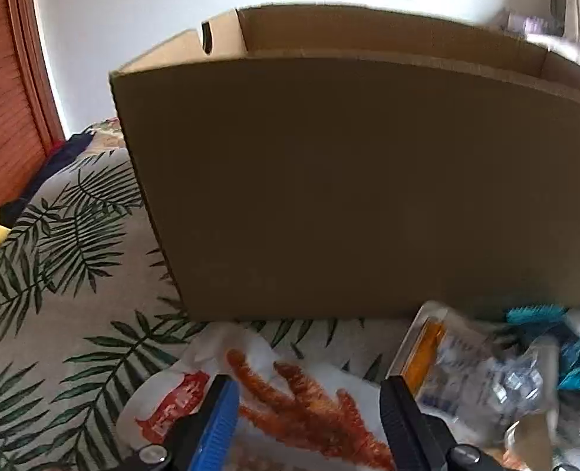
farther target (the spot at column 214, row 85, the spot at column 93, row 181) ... spot at column 93, row 181
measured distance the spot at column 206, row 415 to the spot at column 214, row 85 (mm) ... 89
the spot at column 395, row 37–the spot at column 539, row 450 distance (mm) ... 314
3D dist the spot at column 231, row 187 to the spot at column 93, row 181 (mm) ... 242
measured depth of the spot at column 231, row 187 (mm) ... 118
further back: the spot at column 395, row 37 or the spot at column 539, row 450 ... spot at column 395, row 37
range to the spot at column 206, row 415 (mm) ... 86
